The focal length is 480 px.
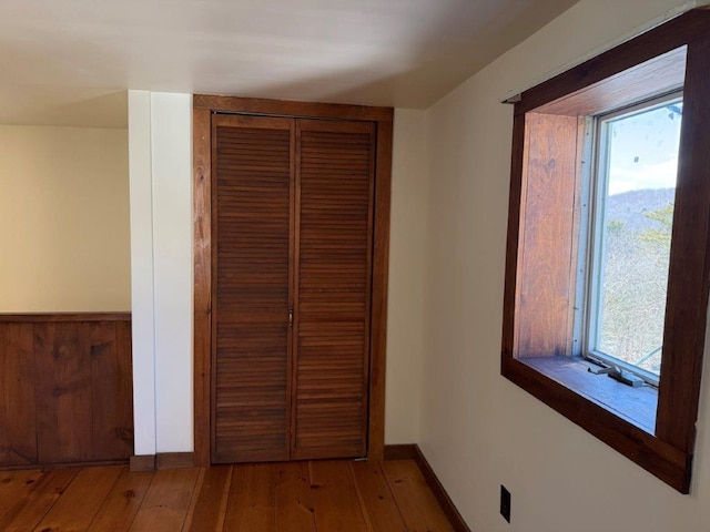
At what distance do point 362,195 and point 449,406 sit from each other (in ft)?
4.02

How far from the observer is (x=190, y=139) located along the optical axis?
2.54 metres

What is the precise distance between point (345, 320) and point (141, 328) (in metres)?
1.11

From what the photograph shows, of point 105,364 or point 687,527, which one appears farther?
point 105,364

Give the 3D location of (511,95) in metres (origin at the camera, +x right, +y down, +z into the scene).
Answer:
(0.54, -0.59, 1.65)

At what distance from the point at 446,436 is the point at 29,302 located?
3.18m

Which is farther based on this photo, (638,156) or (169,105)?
(169,105)

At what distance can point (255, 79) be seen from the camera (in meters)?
2.18

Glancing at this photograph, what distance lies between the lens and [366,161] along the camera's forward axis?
2697 millimetres

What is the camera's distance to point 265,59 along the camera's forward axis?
189 cm

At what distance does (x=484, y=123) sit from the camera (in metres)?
1.97

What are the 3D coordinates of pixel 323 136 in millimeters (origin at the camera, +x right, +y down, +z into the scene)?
(-176, -718, 2646)

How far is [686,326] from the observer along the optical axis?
38.6 inches

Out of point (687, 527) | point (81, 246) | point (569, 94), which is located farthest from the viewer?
point (81, 246)

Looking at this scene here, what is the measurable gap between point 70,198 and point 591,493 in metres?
3.70

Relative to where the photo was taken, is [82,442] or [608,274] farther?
[82,442]

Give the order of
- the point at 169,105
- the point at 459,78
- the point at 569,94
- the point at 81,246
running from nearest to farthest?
1. the point at 569,94
2. the point at 459,78
3. the point at 169,105
4. the point at 81,246

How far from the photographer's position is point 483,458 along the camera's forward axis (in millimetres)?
1978

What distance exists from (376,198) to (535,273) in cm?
123

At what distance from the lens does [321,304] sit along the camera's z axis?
272 cm

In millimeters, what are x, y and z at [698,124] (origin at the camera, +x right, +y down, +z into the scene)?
(691, -285, 959)

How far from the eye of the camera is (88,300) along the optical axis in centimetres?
361

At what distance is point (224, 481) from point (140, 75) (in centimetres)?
208
